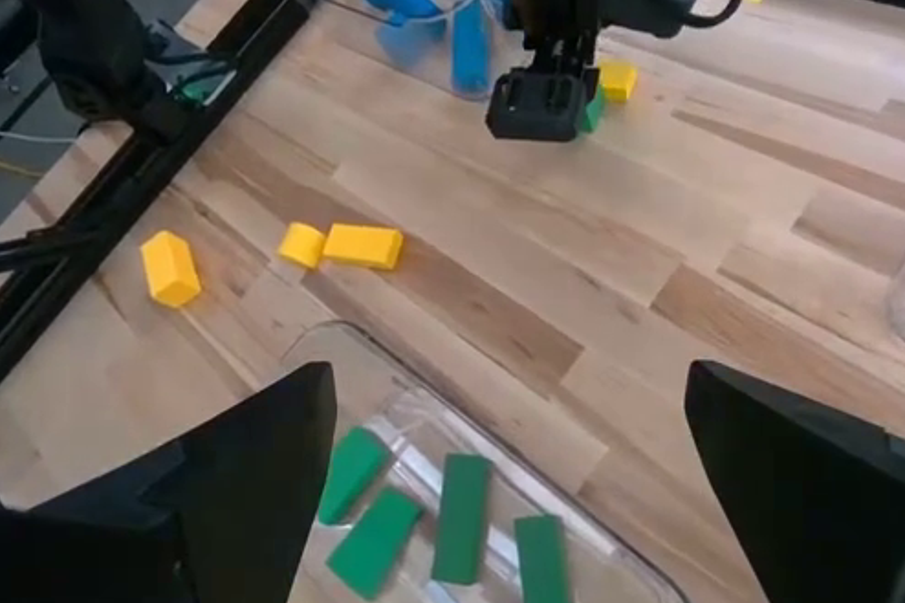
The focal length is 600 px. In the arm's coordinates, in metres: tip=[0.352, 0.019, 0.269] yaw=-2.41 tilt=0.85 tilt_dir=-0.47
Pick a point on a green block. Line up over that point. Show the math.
Green block: pixel (367, 554)
Going straight down, the gripper lands at: (663, 496)
Gap right in the picture ≈ -0.185 m
Gap up in the picture ≈ -0.032 m
Picture right, in the arm's axes = (cos(yaw), sin(yaw)) = (cos(-2.41), sin(-2.41)) = (-0.744, -0.668)
Picture up, in the arm's axes = (-sin(yaw), cos(yaw)) = (0.668, -0.744)
Move = gap right · picture right + gap up · picture up = -0.185 · (-0.744, -0.668) + (-0.032) · (0.668, -0.744) = (0.116, 0.147) m
Target = tip + move = (0.352, 0.019) + (0.116, 0.147) = (0.468, 0.166) m
Length of the move = √(0.116² + 0.147²) = 0.187 m
Lined up before moving (within 0.02 m)? 0.187 ≥ 0.02, so no
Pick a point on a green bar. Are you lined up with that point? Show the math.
Green bar: pixel (537, 528)
Going straight down, the gripper lands at: (663, 496)
Gap right in the picture ≈ -0.073 m
Gap up in the picture ≈ -0.017 m
Picture right, in the arm's axes = (cos(yaw), sin(yaw)) = (cos(-2.41), sin(-2.41)) = (-0.744, -0.668)
Picture up, in the arm's axes = (-sin(yaw), cos(yaw)) = (0.668, -0.744)
Move = gap right · picture right + gap up · picture up = -0.073 · (-0.744, -0.668) + (-0.017) · (0.668, -0.744) = (0.043, 0.061) m
Target = tip + move = (0.352, 0.019) + (0.043, 0.061) = (0.395, 0.080) m
Length of the move = √(0.043² + 0.061²) = 0.075 m
Lined up (within 0.02 m)? 0.075 ≥ 0.02, so no
